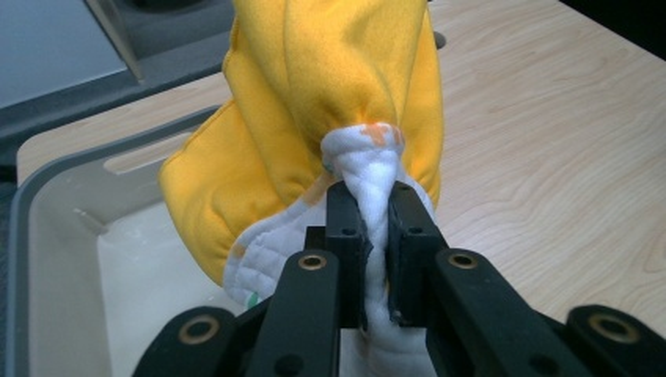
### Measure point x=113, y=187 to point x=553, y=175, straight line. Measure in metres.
0.444m.

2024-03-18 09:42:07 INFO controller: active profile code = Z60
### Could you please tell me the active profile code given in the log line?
Z60

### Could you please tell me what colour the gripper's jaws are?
Black

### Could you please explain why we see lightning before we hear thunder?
Light travels through air far faster than sound does, so the flash reaches us first.

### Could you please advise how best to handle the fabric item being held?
Keep a firm but gentle grip on the fabric and lift it slowly so that it doesn't slip or snag.

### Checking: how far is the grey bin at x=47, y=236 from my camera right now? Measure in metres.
0.268m.

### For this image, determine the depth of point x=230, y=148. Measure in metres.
0.166m.

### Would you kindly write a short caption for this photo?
A robotic gripper pinches a padded fabric item above a table and a plastic container.

